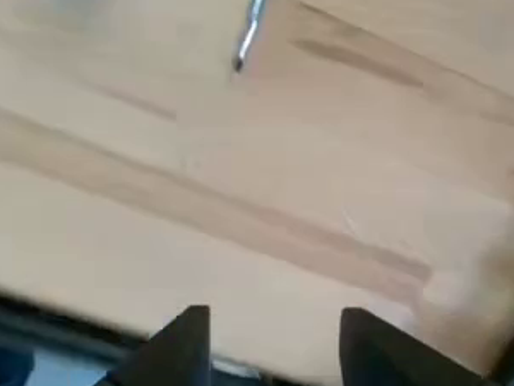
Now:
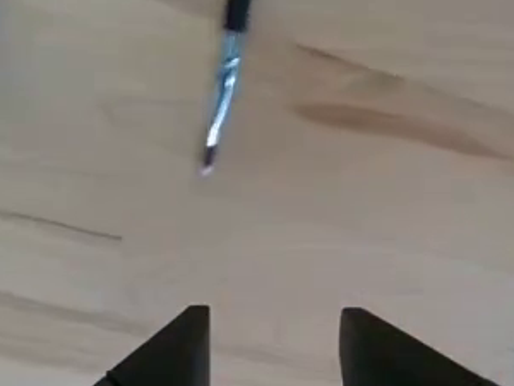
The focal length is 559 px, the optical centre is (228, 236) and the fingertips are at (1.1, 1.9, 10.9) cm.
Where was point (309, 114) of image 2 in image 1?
[301, 46]
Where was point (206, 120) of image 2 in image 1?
[239, 41]
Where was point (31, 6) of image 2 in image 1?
out of view
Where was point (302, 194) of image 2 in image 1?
[294, 99]
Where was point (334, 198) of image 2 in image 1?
[315, 104]
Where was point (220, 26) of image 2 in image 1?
out of view
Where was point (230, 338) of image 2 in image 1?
[240, 197]
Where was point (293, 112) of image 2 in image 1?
[292, 44]
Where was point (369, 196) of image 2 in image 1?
[337, 105]
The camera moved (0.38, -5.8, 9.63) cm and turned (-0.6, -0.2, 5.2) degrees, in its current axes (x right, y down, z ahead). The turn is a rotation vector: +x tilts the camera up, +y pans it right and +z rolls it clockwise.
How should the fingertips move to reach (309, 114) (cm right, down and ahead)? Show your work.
Match in image 1: (301, 46)
Lens distortion: small
Corrected for the turn = (301, 46) rotated by (0.6, 0.2, -5.2) degrees = (285, 33)
Parallax in y = 33 − 114 = -81 px
Pixels from centre = 33 − 236 = -203 px
Depth = (focal length × move down − pixels from centre × move ahead) ÷ parallax = (559 × (-5.8) − (-203) × 9.63) ÷ (-81) = (-3242.2 − (-1954.89)) ÷ (-81) = -1287.31 ÷ (-81) = 15.9 cm
Right of the camera = (x − centre x) × depth ÷ focal length = (309 − 228) × 15.9 ÷ 559 = 2.3 cm
Down from the camera = (y − centre y) × depth ÷ focal length = (114 − 236) × 15.9 ÷ 559 = -3.5 cm
From the fingertips = (right, down, depth) − fingertips = (2.3, -3.5, 15.9) − (1.1, 1.9, 10.9) = (1.2, -5.4, 5.0) cm
Between the fingers? no
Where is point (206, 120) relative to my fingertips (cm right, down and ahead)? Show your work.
Match in image 1: (239, 41)
Lens distortion: small
Corrected for the turn = (239, 41) rotated by (0.6, 0.2, -5.2) degrees = (223, 34)
Parallax in y = 34 − 120 = -86 px
Pixels from centre = 34 − 236 = -202 px
Depth = (focal length × move down − pixels from centre × move ahead) ÷ parallax = (559 × (-5.8) − (-202) × 9.63) ÷ (-86) = (-3242.2 − (-1945.26)) ÷ (-86) = -1296.94 ÷ (-86) = 15.1 cm
Right of the camera = (x − centre x) × depth ÷ focal length = (206 − 228) × 15.1 ÷ 559 = -0.6 cm
Down from the camera = (y − centre y) × depth ÷ focal length = (120 − 236) × 15.1 ÷ 559 = -3.1 cm
From the fingertips = (right, down, depth) − fingertips = (-0.6, -3.1, 15.1) − (1.1, 1.9, 10.9) = (-1.7, -5.0, 4.2) cm
Between the fingers? no
